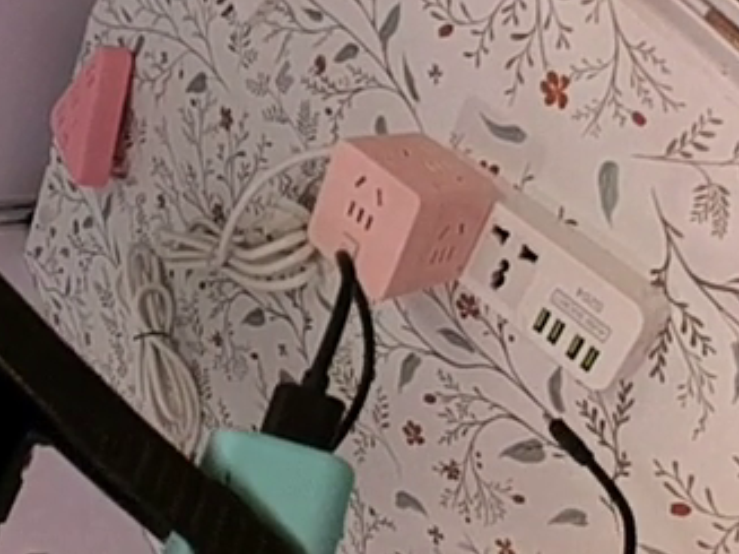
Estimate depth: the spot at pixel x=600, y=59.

0.356 m

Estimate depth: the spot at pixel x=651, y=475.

0.365 m

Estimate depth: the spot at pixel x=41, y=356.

0.107 m

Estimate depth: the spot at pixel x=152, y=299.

0.698 m

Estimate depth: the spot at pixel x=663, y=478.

0.361 m

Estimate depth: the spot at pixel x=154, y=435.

0.112 m

